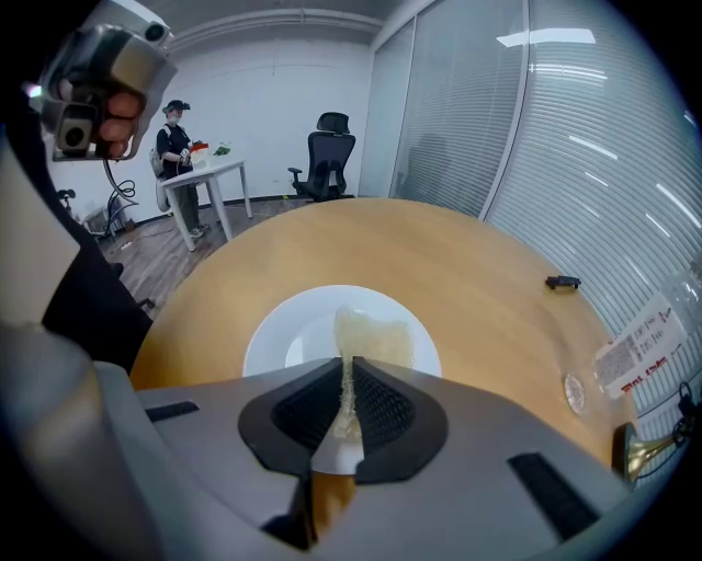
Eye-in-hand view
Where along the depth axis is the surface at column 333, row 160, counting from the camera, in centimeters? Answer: about 148.4 centimeters
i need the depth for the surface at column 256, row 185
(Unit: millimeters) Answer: about 2201 millimeters
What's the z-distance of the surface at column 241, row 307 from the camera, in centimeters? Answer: about 15.8 centimeters
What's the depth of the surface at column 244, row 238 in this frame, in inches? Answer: about 10.2 inches
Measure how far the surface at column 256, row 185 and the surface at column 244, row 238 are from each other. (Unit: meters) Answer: about 2.725 meters
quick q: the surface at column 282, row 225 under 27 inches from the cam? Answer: yes
